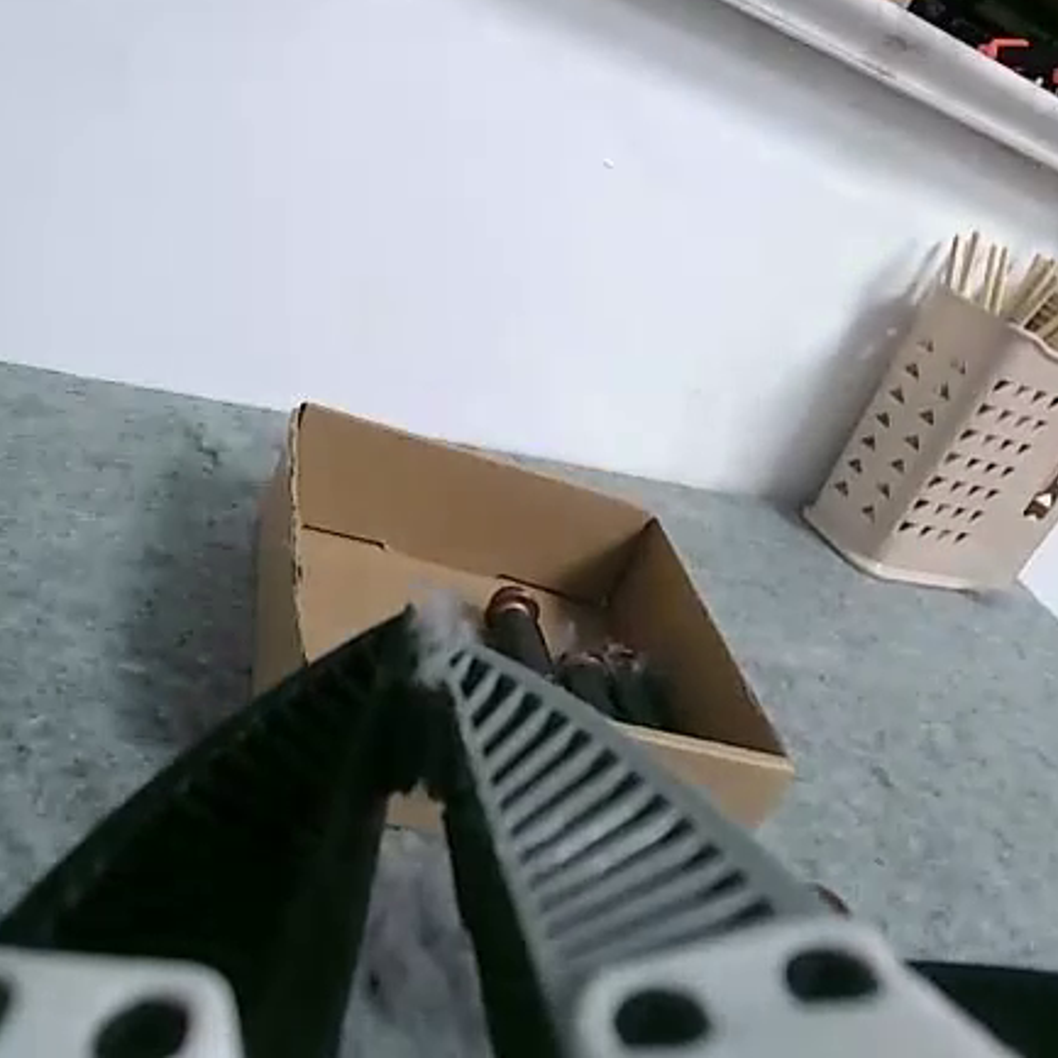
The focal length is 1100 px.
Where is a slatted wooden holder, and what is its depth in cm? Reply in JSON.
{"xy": [976, 436], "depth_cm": 60.3}
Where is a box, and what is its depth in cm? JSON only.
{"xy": [328, 585], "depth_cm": 40.4}
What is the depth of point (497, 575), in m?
0.46
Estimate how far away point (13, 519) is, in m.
0.37
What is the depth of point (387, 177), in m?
0.48
